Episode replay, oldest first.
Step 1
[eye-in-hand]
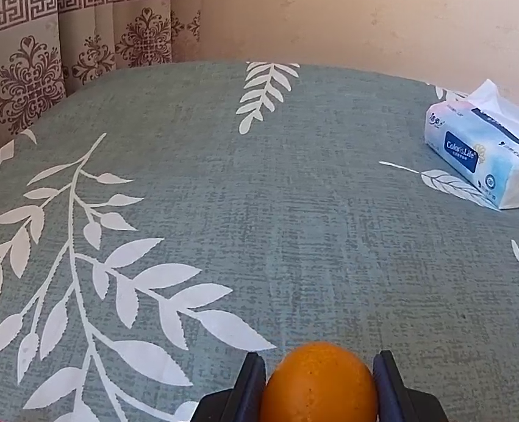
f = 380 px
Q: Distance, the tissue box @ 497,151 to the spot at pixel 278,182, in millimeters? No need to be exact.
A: About 181 millimeters
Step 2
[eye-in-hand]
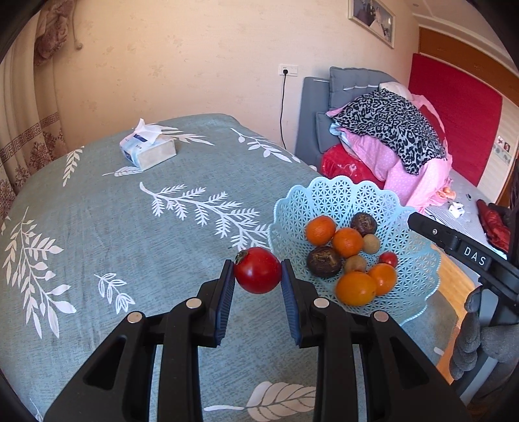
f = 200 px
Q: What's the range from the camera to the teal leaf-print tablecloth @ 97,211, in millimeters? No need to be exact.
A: About 265 millimeters
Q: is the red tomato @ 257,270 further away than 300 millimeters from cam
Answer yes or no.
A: No
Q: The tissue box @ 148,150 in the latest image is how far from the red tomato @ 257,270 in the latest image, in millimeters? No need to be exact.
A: About 357 millimeters
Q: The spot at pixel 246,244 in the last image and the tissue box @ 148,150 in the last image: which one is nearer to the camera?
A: The spot at pixel 246,244 in the last image
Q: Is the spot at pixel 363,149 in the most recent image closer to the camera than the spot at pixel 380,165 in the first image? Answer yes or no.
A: No
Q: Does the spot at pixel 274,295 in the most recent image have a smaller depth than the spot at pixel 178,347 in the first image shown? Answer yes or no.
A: No
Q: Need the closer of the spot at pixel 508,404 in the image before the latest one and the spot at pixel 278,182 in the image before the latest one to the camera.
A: The spot at pixel 508,404 in the image before the latest one
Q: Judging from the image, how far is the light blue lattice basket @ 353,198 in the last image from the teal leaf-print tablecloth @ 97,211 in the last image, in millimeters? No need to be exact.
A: About 421 millimeters
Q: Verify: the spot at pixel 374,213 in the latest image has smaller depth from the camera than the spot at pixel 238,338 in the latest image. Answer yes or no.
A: No
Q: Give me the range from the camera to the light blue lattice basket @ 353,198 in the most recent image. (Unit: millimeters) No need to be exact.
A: About 273 millimeters
